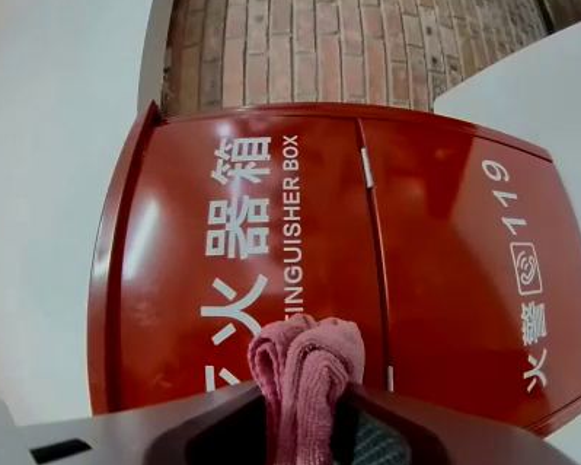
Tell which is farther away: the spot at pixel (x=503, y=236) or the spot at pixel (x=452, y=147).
spot at pixel (x=452, y=147)
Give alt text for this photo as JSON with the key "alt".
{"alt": "A gripper holds a pink cloth in front of a red fire extinguisher box with white lettering."}
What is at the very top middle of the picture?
A brick surface
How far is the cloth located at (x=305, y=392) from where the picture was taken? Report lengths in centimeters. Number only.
6.9
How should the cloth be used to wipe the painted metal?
Wipe gently, with light pressure
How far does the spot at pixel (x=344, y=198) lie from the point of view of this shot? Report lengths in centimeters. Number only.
16.0
